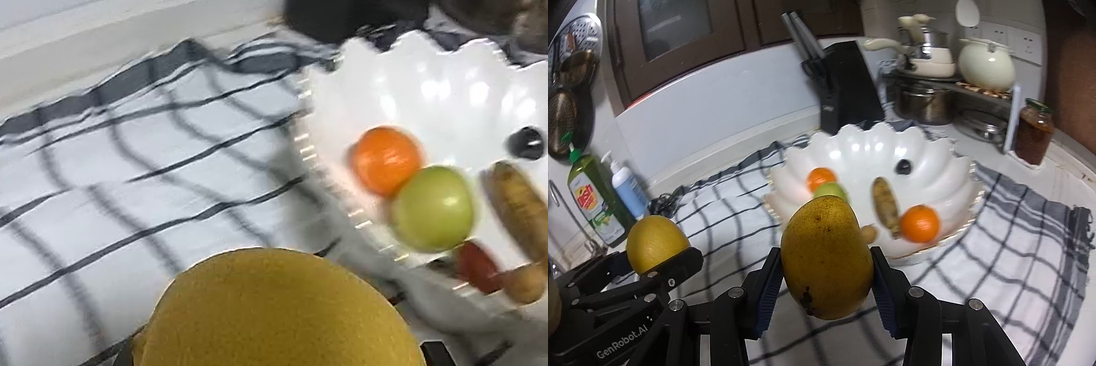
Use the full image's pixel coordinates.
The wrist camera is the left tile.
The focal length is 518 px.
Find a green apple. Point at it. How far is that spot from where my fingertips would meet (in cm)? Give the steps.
Where the fingertips would meet: pixel (282, 352), depth ≈ 13.1 cm
Green apple: pixel (432, 208), depth ≈ 27.1 cm
Ahead = object depth - fingertip depth = 27.1 - 13.1 = 14.0 cm
Right of the fingertips ≈ 8.1 cm
Down from the fingertips ≈ -4.0 cm
Total distance = √(ahead² + right² + down²) = √(14.0² + 8.1² + (-4.0)²) = 16.7 cm
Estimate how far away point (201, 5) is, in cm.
48.3
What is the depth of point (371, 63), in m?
0.367
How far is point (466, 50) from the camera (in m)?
0.390
